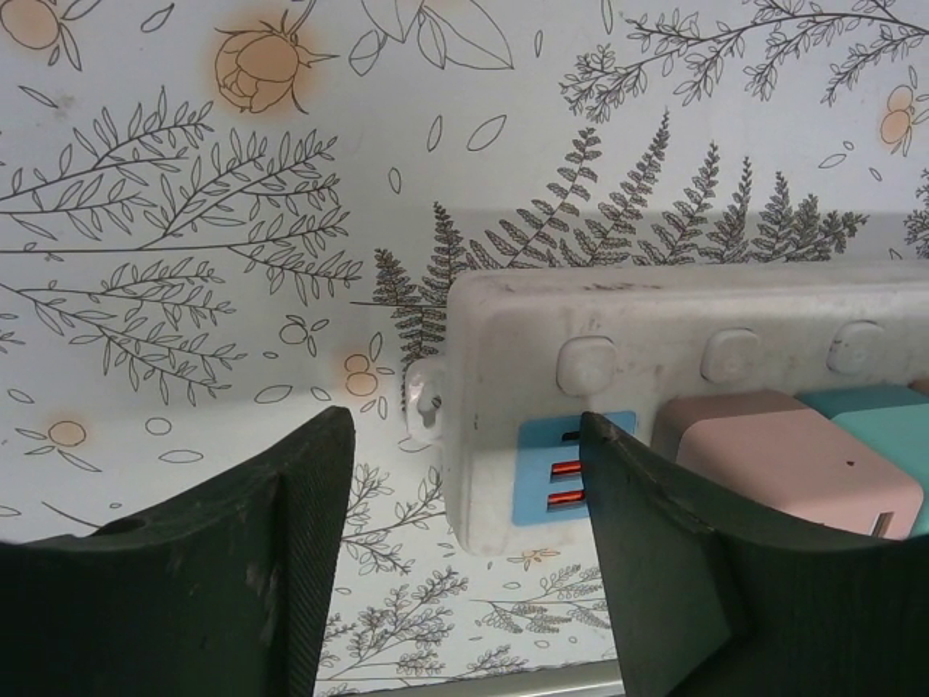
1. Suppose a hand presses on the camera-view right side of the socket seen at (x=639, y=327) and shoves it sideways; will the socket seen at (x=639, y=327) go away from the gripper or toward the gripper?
toward the gripper
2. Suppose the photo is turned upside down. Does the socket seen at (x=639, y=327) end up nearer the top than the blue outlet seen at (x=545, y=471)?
no
